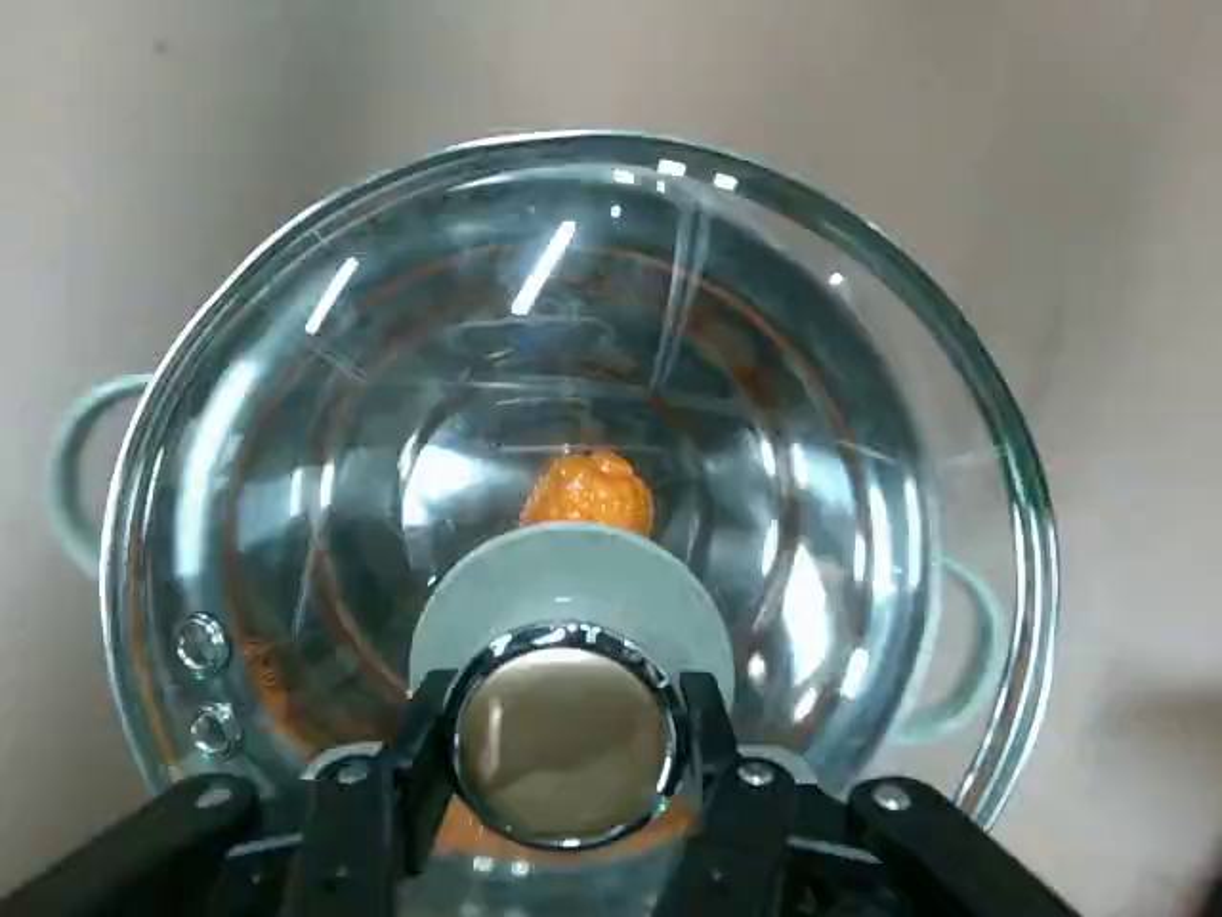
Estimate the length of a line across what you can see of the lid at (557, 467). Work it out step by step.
Physical span ≈ 23.2 cm
Endpoints: (124, 450), (1042, 487)
Span in pixels = sqrt((1042 - 124)^2 + (487 - 450)^2) = 919 px
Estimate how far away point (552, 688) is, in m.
0.13
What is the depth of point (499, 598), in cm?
15.5
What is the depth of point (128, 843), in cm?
9.2
